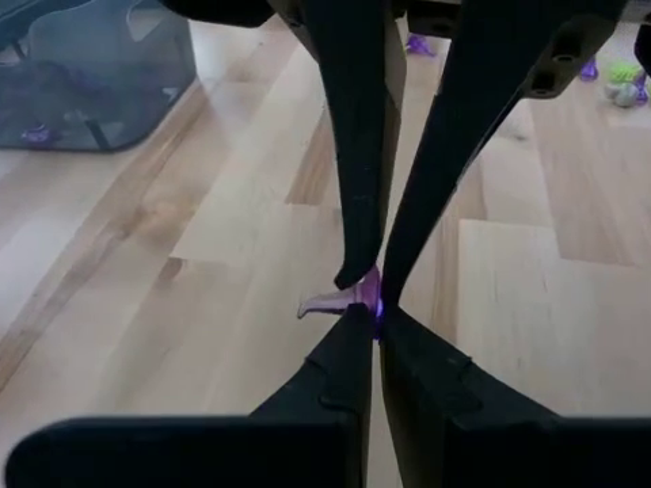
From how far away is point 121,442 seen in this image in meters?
0.04

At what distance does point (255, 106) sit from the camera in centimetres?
29.9

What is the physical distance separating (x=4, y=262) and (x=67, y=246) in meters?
0.03

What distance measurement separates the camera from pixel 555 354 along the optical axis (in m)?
0.16

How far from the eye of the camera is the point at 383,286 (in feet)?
0.36

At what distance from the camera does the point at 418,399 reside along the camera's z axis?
71mm

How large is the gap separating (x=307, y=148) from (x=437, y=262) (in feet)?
0.36

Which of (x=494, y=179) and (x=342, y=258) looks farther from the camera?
(x=494, y=179)

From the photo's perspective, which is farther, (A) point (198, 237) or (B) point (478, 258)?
(A) point (198, 237)

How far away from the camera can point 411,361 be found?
2.96 inches

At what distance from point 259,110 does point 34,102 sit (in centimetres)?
12.9

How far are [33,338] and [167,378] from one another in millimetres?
64

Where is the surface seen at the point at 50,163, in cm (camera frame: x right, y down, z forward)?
(-16.6, -4.9, 26.8)

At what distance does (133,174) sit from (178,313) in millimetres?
111

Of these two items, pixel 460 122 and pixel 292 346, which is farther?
pixel 292 346

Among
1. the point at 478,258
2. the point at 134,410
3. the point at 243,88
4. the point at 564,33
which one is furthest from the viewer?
the point at 243,88

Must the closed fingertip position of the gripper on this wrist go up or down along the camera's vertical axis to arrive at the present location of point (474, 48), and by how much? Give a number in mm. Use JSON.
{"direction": "up", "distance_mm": 61}

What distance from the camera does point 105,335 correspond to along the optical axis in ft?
0.58

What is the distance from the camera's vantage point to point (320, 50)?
102mm

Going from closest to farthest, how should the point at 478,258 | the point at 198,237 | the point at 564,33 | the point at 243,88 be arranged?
the point at 564,33, the point at 478,258, the point at 198,237, the point at 243,88

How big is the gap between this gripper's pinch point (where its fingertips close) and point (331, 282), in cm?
8.0

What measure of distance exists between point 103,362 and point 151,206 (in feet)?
0.30

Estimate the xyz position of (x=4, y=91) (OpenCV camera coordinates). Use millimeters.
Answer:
(-179, -85, 248)

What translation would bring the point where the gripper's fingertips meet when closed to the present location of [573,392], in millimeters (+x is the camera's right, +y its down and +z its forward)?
(72, 31, 37)

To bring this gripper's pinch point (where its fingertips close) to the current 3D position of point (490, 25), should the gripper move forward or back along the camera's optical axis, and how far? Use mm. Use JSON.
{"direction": "back", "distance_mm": 22}

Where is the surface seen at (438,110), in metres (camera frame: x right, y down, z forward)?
(0.025, -0.030, 0.096)

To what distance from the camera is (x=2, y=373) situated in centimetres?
16.9
